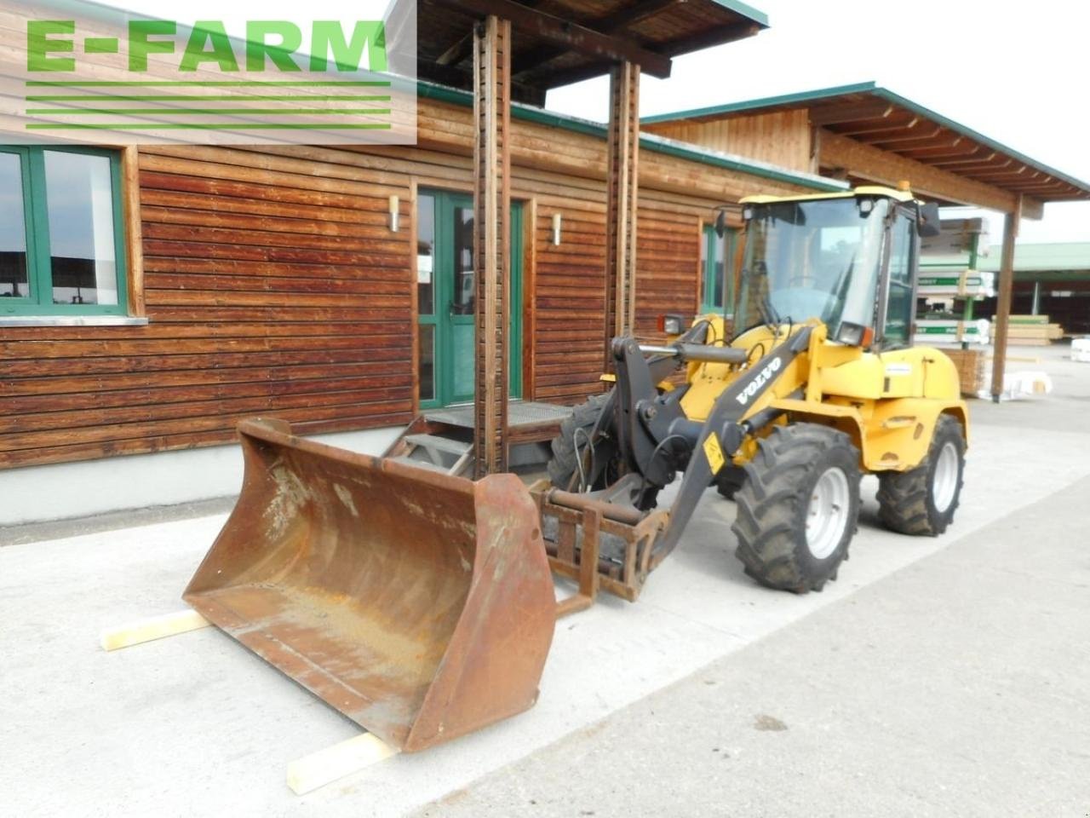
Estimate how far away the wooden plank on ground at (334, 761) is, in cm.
254.5
